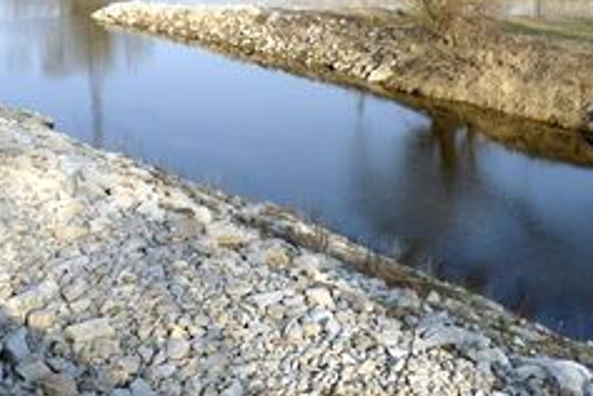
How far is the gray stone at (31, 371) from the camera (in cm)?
633.0
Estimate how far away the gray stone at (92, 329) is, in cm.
704.7
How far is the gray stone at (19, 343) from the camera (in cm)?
657.6
